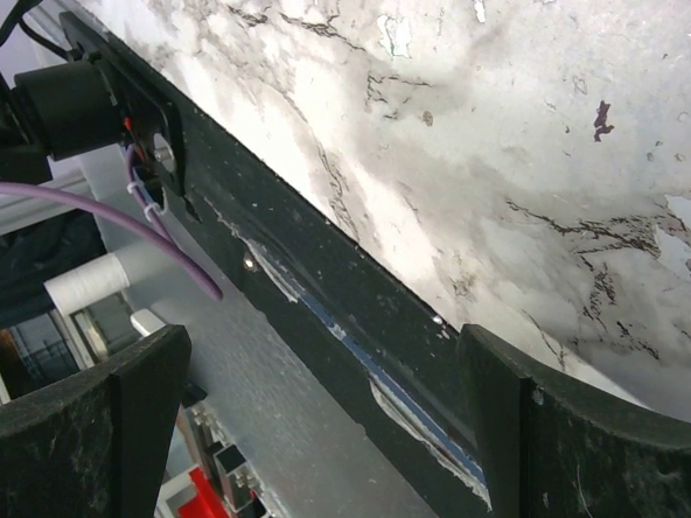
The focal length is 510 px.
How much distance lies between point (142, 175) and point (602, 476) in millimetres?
428

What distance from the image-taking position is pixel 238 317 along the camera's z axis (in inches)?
15.67

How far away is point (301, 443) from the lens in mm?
412

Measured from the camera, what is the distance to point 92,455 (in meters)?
0.09

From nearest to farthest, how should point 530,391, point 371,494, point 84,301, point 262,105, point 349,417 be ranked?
point 530,391 < point 262,105 < point 349,417 < point 371,494 < point 84,301

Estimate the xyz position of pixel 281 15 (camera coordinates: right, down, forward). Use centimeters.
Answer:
(-2.4, -9.1, 19.0)

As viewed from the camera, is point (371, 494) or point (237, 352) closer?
point (371, 494)

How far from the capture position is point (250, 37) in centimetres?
21.4

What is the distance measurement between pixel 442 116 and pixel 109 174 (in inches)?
19.86

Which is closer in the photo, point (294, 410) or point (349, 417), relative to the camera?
point (349, 417)

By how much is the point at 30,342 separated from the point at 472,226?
8.164ft

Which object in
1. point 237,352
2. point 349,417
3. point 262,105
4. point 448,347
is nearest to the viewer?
point 448,347

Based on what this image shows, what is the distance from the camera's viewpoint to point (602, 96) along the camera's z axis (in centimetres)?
11.0

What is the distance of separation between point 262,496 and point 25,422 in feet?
2.22

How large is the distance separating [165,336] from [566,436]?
9.6 cm

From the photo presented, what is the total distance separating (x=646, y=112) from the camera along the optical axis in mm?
105

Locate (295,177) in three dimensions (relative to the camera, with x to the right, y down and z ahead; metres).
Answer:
(-0.023, -0.037, 0.233)

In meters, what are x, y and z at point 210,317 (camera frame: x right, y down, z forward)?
(-0.126, 0.055, 0.472)

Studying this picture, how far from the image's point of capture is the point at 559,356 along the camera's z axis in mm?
151

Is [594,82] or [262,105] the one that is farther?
[262,105]

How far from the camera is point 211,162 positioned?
1.020ft

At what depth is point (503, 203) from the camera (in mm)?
144

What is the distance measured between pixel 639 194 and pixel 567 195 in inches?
0.68
